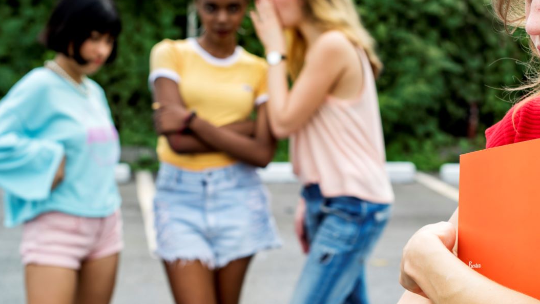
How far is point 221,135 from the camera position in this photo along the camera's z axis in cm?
350

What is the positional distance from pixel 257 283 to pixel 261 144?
2590mm

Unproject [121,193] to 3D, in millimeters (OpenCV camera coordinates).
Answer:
(-1567, 441, 9269)

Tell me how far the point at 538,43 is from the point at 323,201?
207 centimetres

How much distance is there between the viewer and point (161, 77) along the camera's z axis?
3.65 meters

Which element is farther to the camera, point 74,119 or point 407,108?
point 407,108

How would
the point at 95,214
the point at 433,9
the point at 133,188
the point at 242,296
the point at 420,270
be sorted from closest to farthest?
the point at 420,270 < the point at 95,214 < the point at 242,296 < the point at 133,188 < the point at 433,9

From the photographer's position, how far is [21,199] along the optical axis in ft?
11.2

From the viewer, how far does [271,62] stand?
358 cm

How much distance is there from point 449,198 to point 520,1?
774 cm

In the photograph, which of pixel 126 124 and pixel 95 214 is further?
pixel 126 124

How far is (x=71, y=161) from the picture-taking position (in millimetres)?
3392

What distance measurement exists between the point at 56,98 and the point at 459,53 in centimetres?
903

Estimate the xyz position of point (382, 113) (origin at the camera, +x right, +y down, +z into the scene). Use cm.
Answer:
(148, -51, 1132)

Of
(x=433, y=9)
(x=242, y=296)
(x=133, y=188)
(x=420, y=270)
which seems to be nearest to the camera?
(x=420, y=270)

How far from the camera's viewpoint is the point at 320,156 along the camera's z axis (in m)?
3.35

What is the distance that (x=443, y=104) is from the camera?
11.7 m

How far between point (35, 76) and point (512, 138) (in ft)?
7.52

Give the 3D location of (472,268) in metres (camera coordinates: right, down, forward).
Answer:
(0.33, 0.19, 1.39)

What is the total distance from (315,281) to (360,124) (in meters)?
0.65

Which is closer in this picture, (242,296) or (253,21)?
(253,21)

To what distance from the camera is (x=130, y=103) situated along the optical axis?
11221 mm

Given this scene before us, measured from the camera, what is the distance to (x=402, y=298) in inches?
61.3
